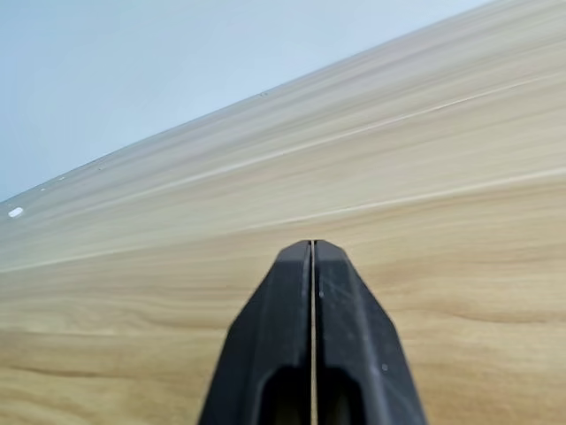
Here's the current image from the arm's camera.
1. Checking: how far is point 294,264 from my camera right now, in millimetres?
~75 millimetres
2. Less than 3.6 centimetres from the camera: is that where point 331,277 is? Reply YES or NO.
NO
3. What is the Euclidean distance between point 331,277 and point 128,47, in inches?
~26.5 inches
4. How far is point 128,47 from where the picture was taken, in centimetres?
~53.1 centimetres
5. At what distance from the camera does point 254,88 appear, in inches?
~23.0 inches
